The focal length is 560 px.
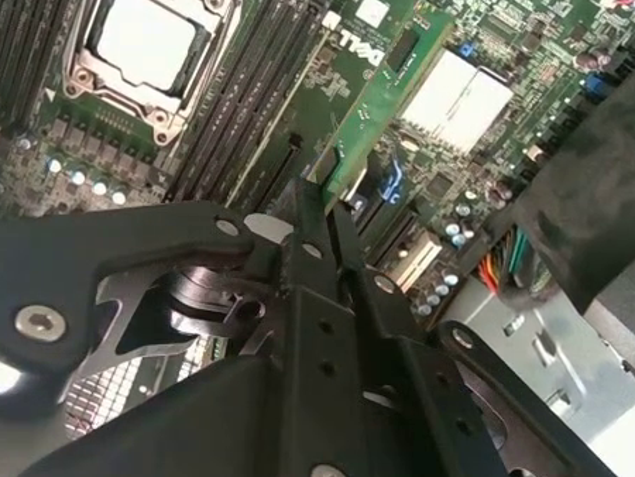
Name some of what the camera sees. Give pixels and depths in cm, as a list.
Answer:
- green stick (384, 100): 16.0 cm

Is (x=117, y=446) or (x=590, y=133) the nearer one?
(x=117, y=446)

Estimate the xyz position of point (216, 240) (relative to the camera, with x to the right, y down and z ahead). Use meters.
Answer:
(-0.020, 0.000, 0.111)

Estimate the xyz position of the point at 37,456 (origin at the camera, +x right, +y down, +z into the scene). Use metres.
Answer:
(-0.035, 0.027, 0.067)

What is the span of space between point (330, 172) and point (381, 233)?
18.6cm

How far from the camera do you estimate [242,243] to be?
116mm

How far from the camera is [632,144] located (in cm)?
25.3

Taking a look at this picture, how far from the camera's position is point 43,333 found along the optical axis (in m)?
0.070

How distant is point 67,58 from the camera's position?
29.2 centimetres

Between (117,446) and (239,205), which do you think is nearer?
(117,446)

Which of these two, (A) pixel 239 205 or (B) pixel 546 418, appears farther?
(A) pixel 239 205

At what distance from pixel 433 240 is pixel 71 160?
0.726ft

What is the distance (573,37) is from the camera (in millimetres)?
294

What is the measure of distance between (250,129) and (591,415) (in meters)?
0.216

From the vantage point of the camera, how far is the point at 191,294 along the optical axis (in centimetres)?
11.3

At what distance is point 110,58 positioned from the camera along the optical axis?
11.35 inches

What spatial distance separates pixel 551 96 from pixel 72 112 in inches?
10.43

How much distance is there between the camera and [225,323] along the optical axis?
115 millimetres
